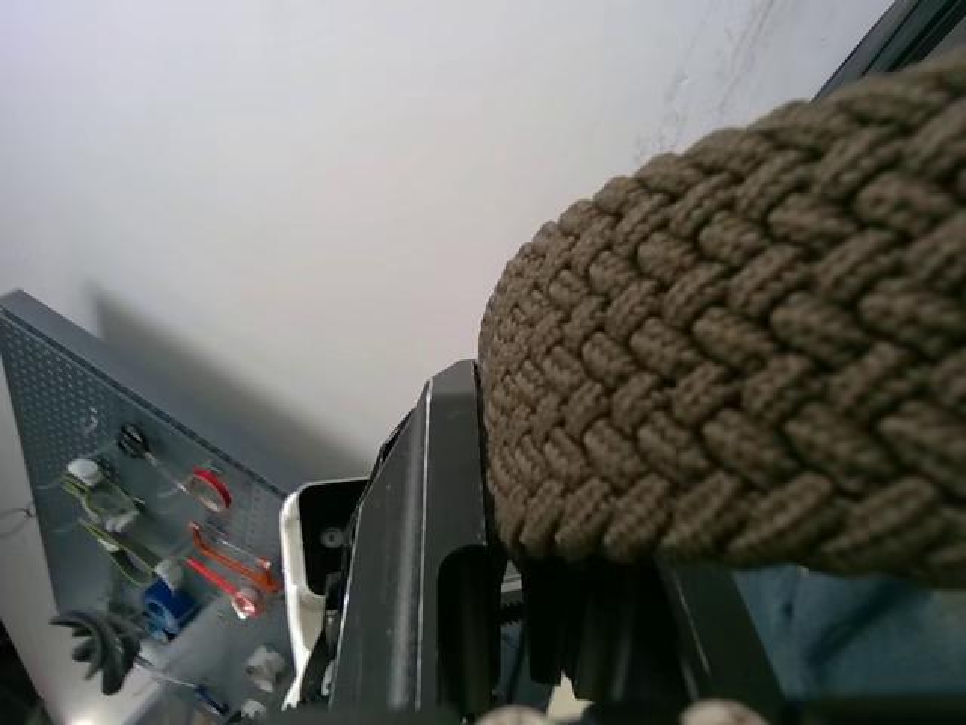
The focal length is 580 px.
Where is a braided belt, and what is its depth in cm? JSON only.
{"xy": [725, 410], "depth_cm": 5.3}
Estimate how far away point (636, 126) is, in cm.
62.7
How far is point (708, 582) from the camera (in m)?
0.063
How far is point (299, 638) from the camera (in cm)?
18.6
